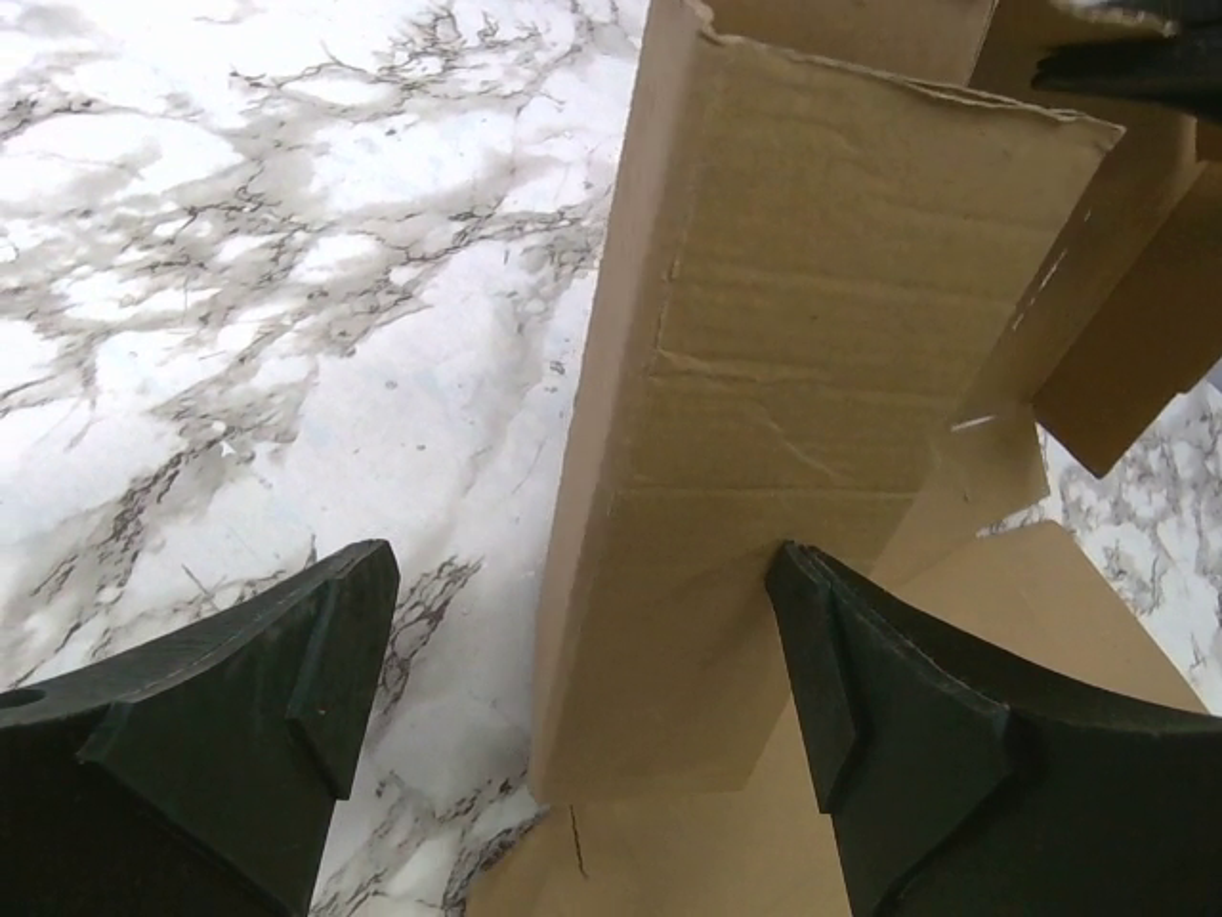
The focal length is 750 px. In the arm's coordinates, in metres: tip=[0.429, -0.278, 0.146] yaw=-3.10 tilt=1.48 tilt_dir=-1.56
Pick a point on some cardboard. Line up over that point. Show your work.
Cardboard: at (833, 230)
Where the gripper would land: (583, 562)
Error right in the picture ≈ 0.011 m
Error up in the picture ≈ 0.020 m
Picture right, in the arm's axes = (cos(yaw), sin(yaw)) = (cos(-3.10), sin(-3.10)) = (-0.999, -0.042)
Picture up, in the arm's axes = (-sin(yaw), cos(yaw)) = (0.042, -0.999)
Move = error right · picture right + error up · picture up = 0.011 · (-0.999, -0.042) + 0.020 · (0.042, -0.999) = (-0.010, -0.020) m
New position = tip + move = (0.429, -0.278) + (-0.010, -0.020) = (0.419, -0.298) m
Length of the move = √((-0.010)² + (-0.020)²) = 0.022 m
Lined up before the move (within 0.02 m)? 0.022 ≥ 0.02, so no
